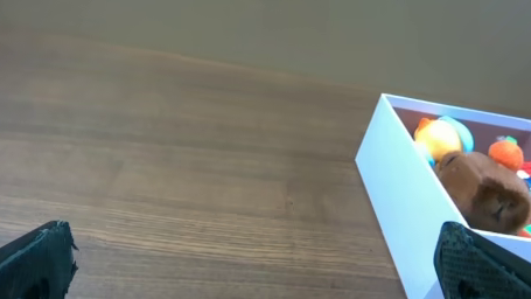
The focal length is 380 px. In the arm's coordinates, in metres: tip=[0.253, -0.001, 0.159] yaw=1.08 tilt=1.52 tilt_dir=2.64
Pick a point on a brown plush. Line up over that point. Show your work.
Brown plush: pixel (487, 190)
Going straight down, the gripper lands: below the image
Offset right in the image ≈ 0.183 m
Offset up in the image ≈ 0.139 m
Image right, in the arm's axes = (cos(yaw), sin(yaw)) = (cos(1.08), sin(1.08)) = (0.471, 0.882)
Image up, in the arm's axes = (-sin(yaw), cos(yaw)) = (-0.882, 0.471)
Move = offset right · image right + offset up · image up = 0.183 · (0.471, 0.882) + 0.139 · (-0.882, 0.471) = (-0.036, 0.227) m
New position = tip + move = (0.253, -0.001) + (-0.036, 0.227) = (0.217, 0.226) m
Distance to move = √((-0.036)² + 0.227²) = 0.230 m
Lined up before moving (within 0.02 m)? 0.230 ≥ 0.02, so no
